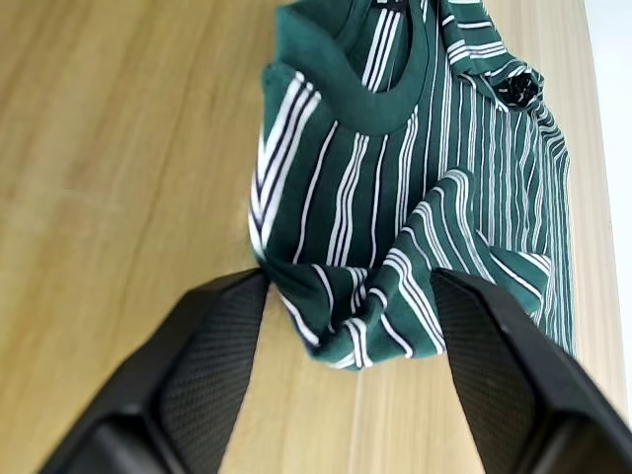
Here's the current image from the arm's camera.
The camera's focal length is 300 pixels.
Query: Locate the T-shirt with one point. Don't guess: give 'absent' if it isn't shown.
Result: (395,177)
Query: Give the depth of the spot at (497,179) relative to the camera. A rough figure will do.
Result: 255 mm.
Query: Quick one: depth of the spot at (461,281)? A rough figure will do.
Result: 78 mm.
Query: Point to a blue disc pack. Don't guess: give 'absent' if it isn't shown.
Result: absent
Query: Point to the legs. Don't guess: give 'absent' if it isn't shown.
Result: absent
